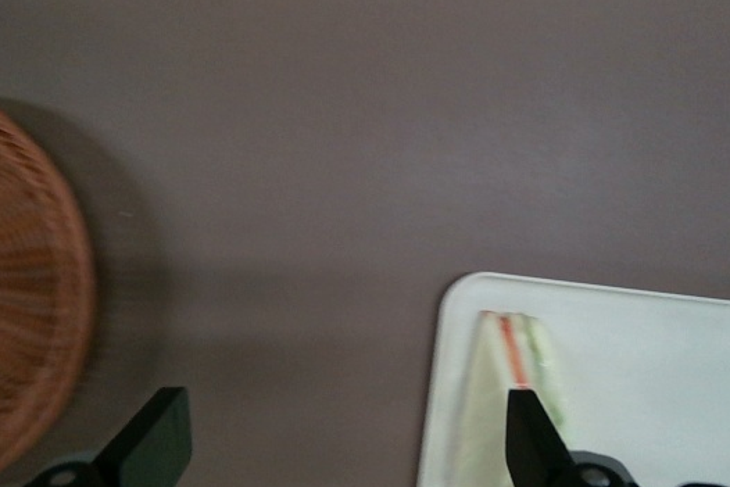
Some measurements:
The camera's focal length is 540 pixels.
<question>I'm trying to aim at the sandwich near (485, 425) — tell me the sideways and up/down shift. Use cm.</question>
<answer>right 8.6 centimetres, down 14.6 centimetres</answer>
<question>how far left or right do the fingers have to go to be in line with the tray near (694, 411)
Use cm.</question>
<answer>right 25.7 centimetres</answer>
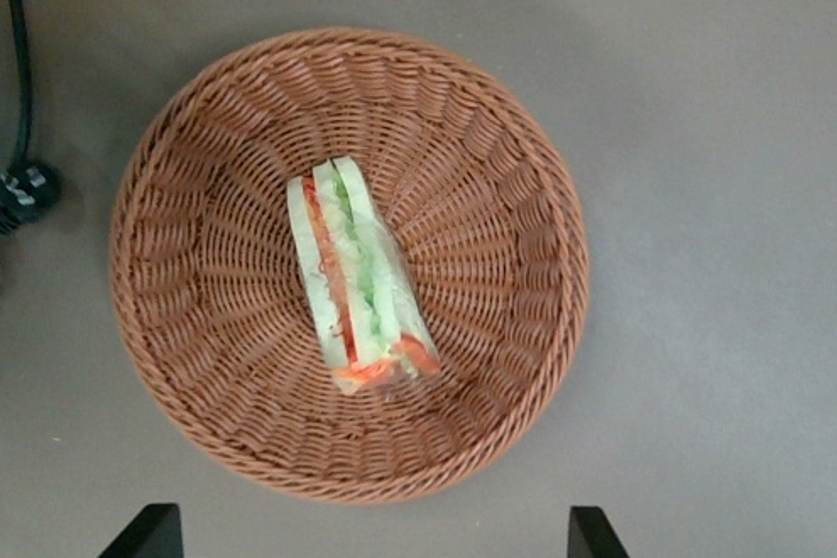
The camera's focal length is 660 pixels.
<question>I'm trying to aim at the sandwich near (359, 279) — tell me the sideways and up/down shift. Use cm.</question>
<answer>left 2.4 centimetres, up 3.3 centimetres</answer>
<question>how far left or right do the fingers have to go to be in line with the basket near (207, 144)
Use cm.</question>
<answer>left 12.6 centimetres</answer>
